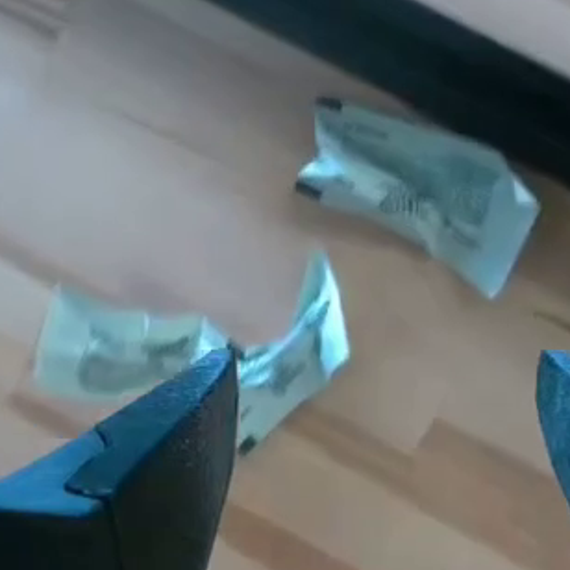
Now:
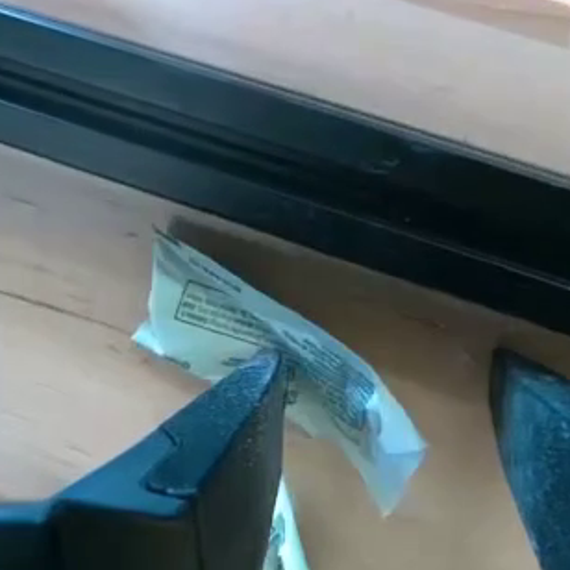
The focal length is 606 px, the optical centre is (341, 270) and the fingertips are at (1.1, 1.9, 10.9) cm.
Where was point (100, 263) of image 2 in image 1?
[269, 125]
